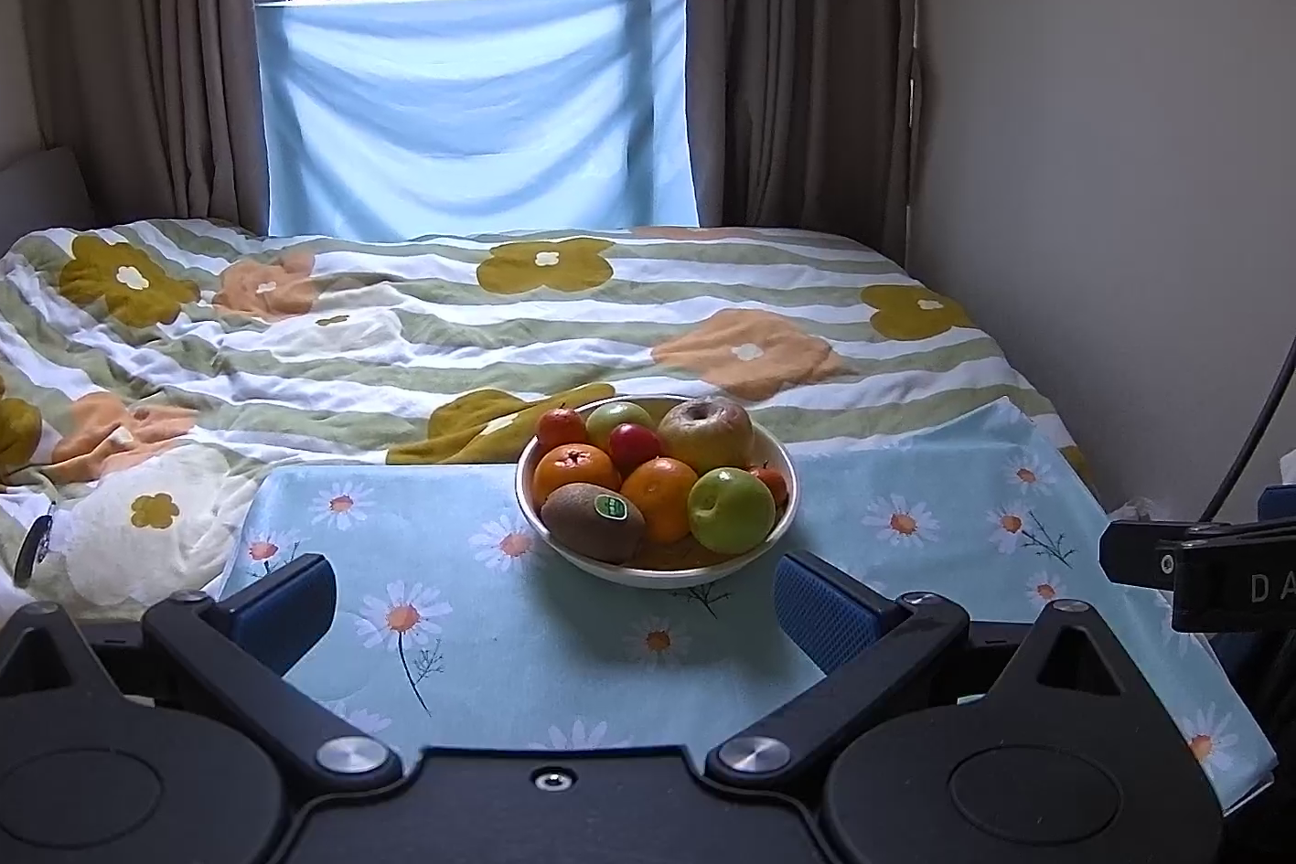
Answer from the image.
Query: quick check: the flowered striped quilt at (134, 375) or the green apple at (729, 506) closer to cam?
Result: The green apple sits closer.
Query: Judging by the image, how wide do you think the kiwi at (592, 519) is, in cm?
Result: It's about 4.3 centimeters across.
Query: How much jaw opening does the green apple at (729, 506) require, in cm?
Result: Something like 5.5 centimeters.
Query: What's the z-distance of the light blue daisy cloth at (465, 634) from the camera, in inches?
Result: It's 16.1 inches away.
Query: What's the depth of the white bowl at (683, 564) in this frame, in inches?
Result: Roughly 16.8 inches.
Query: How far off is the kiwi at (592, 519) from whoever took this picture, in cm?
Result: Around 40.9 centimeters.
